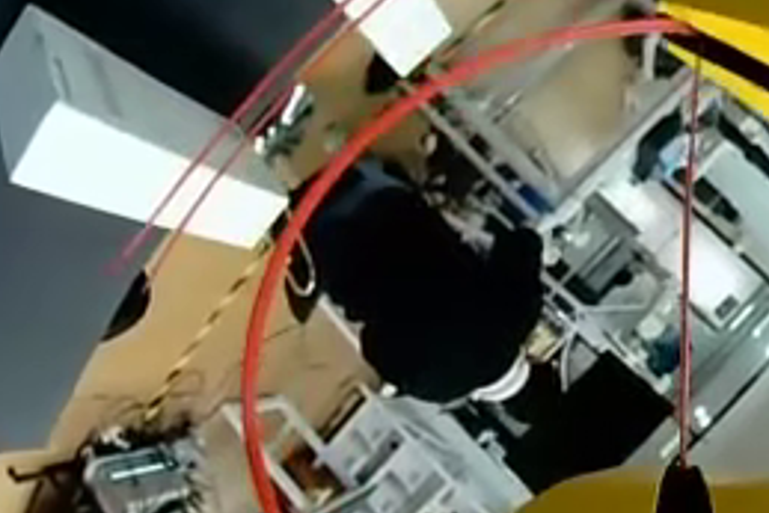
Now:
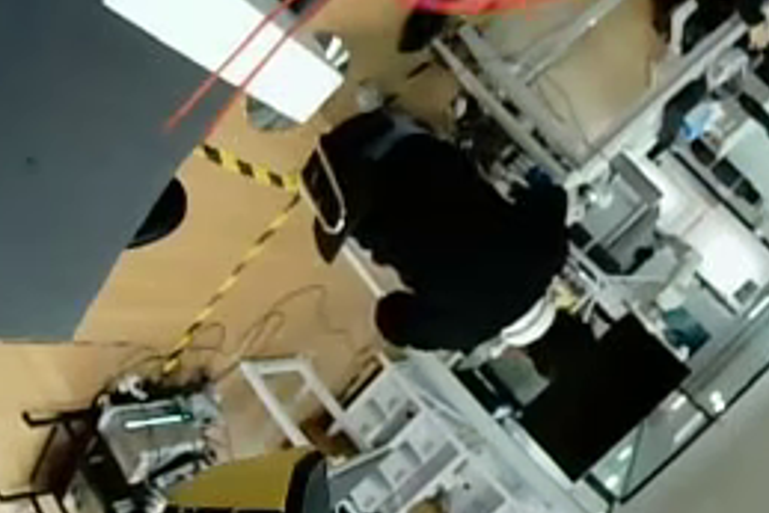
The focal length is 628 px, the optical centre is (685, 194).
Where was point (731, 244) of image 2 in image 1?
[710, 261]
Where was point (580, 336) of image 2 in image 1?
[561, 384]
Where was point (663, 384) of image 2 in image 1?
[650, 422]
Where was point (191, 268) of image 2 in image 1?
[164, 325]
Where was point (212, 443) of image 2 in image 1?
[198, 487]
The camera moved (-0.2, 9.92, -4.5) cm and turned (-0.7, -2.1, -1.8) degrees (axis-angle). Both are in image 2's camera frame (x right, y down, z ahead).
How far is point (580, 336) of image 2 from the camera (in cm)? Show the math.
In image 1: (561, 384)
Lens distortion: too large to triangulate
Estimated depth: about 179.4 cm
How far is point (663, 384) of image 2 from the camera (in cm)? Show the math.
In image 1: (650, 422)
Lens distortion: too large to triangulate
Estimated depth: about 221.3 cm
